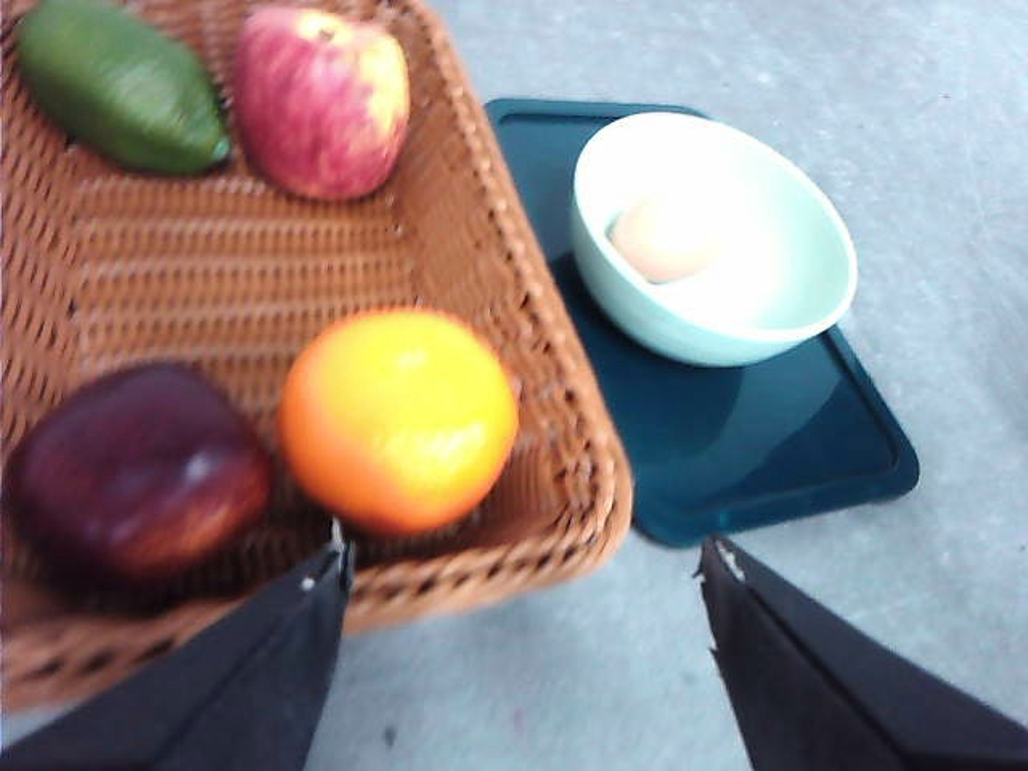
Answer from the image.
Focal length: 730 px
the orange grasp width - 7 centimeters
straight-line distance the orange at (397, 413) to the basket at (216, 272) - 13 centimeters
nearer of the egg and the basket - The basket
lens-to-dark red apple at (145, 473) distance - 19 centimeters
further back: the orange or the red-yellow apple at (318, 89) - The red-yellow apple
